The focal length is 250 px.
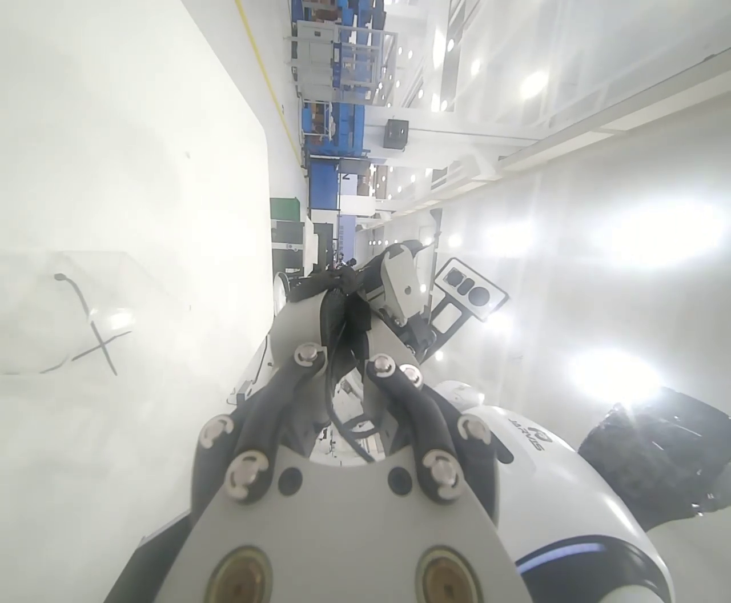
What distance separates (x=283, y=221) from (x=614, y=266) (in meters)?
4.234

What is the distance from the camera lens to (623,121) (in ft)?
10.597

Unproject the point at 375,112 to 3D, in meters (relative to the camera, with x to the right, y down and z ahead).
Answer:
(0.441, -3.454, 4.723)

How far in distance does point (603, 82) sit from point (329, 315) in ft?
18.131

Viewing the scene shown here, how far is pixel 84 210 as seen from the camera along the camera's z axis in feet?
0.656

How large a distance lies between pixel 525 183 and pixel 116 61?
571.5 centimetres

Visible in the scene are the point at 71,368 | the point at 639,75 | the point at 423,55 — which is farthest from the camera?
the point at 423,55

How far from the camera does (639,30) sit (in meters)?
3.069

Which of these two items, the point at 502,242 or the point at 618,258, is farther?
the point at 502,242

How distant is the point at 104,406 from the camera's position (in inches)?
8.69

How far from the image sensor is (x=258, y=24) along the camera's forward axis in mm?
2469

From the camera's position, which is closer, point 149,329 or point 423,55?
point 149,329

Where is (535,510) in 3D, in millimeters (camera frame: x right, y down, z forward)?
(244, 281, 339)

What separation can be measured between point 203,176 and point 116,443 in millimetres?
353

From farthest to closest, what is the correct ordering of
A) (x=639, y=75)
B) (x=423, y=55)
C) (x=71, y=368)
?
(x=423, y=55), (x=639, y=75), (x=71, y=368)

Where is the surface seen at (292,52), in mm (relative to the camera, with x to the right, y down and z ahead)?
(-885, -3662, 3791)

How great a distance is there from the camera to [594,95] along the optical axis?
138.03 inches

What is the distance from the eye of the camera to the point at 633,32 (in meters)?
3.124

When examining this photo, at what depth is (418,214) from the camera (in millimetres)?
6436

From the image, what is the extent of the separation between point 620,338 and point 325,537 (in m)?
4.746

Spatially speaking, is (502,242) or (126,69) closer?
(126,69)

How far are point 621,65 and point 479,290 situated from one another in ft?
17.605

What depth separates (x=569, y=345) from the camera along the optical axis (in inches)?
146.86
